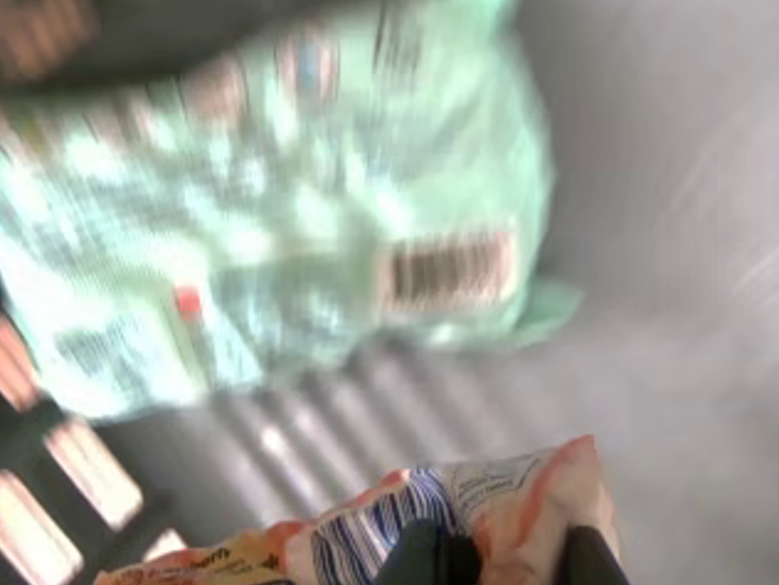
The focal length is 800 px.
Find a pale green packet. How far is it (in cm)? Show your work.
Position in the image: (274, 208)
Edge pixels: (227, 53), (334, 358)
Size in pixels = sqrt((334 - 227)^2 + (358 - 53)^2) = 323 px
Actual size ≈ 6.3 cm
Distance = focal length * actual size / size in pixels = 800 * 6.3 / 323 = 15.6 cm
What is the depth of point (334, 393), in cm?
19.8
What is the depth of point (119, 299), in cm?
16.4
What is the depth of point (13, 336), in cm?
17.5
